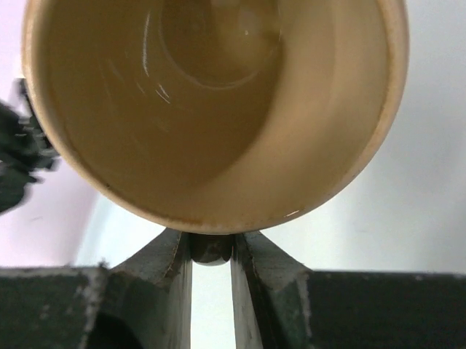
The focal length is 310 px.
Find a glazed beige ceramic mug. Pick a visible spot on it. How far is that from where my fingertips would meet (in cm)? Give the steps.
Where the fingertips would meet: at (213, 211), depth ~ 14.9 cm
Glazed beige ceramic mug: at (215, 103), depth ~ 13.7 cm
Ahead = object depth - fingertip depth = 13.7 - 14.9 = -1.2 cm
Right of the fingertips ~ 0.1 cm
Down from the fingertips ~ -4.9 cm
Distance = sqrt(ahead**2 + right**2 + down**2) = sqrt((-1.2)**2 + 0.1**2 + (-4.9)**2) = 5.0 cm
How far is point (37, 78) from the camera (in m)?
0.075
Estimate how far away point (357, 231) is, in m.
0.307
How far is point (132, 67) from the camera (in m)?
0.117
